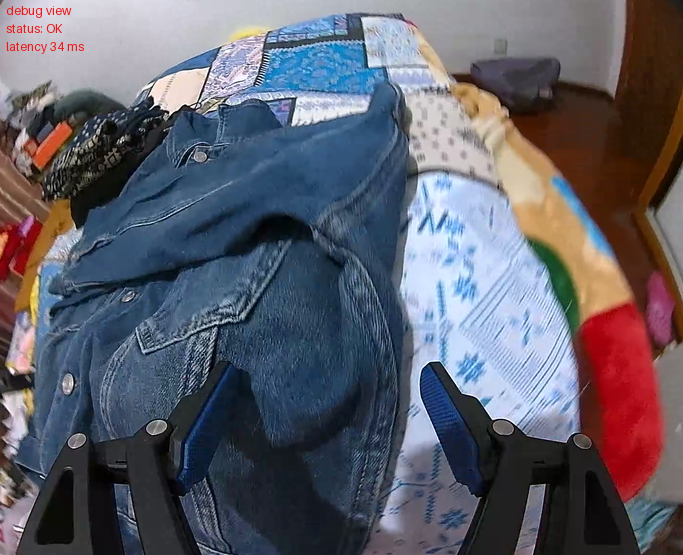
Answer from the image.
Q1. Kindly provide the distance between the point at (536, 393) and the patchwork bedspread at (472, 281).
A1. Roughly 62 mm.

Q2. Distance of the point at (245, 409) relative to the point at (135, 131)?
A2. Roughly 496 mm.

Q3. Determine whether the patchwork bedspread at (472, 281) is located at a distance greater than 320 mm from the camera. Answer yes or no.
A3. No.

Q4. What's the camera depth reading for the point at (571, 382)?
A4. Roughly 104 mm.

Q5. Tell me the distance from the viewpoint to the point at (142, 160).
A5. Roughly 366 mm.

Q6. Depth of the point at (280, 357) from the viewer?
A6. Roughly 109 mm.

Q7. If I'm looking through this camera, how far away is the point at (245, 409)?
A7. Roughly 99 mm.

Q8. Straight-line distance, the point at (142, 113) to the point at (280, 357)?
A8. Roughly 573 mm.

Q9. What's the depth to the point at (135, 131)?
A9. Roughly 363 mm.

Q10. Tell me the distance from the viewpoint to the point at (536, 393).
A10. Roughly 106 mm.

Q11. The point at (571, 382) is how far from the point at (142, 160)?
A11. Roughly 545 mm.

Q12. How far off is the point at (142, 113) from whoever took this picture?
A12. Roughly 409 mm.

